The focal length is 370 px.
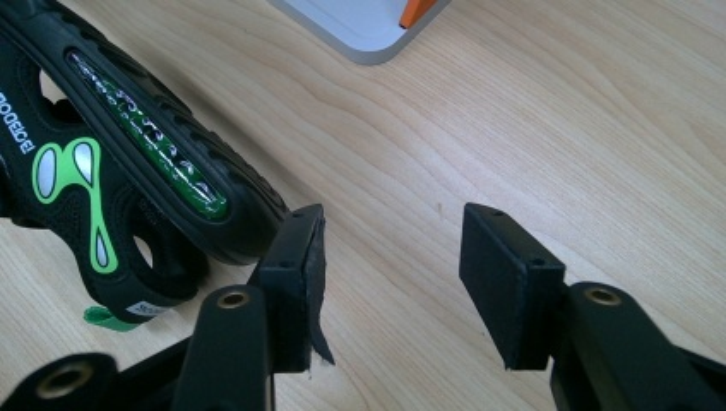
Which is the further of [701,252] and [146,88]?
[701,252]

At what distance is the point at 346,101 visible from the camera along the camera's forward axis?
0.731 feet

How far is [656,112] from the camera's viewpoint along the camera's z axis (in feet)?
0.706

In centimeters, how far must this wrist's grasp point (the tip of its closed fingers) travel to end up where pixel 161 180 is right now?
8.8

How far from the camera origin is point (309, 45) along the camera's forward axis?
0.236m

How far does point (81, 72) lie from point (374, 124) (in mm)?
138

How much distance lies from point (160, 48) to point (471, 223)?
0.237 m

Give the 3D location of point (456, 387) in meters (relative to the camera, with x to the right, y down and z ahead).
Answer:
(0.044, 0.087, 0.175)

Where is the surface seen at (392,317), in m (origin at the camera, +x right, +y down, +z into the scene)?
(0.015, 0.056, 0.185)

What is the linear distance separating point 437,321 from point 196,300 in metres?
0.123

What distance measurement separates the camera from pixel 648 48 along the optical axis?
0.228 meters

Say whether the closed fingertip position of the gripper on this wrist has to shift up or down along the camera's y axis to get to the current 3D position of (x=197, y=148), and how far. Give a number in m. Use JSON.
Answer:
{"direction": "up", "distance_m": 0.027}

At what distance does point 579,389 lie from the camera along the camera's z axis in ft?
0.211

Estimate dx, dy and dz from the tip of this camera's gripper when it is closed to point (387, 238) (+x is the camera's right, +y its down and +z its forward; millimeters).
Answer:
(5, 11, 85)

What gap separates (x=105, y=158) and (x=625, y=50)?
28.6cm

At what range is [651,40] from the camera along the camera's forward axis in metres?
0.230

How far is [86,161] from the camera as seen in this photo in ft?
0.466

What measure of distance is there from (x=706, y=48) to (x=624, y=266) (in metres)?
0.152

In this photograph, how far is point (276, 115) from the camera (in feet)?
0.726

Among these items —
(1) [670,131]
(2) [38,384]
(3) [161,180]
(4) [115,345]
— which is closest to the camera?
(2) [38,384]

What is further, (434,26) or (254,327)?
(434,26)

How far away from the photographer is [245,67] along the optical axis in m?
0.232

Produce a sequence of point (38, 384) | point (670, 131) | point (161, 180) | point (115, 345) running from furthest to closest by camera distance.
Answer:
point (670, 131) → point (115, 345) → point (161, 180) → point (38, 384)

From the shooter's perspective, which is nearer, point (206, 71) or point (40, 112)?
point (40, 112)

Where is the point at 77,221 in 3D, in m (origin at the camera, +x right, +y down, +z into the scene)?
(-0.110, 0.006, 0.143)

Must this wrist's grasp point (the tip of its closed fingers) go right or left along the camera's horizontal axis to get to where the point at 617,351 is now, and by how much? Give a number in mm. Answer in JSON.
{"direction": "right", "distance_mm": 29}

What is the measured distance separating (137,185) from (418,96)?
0.155 meters
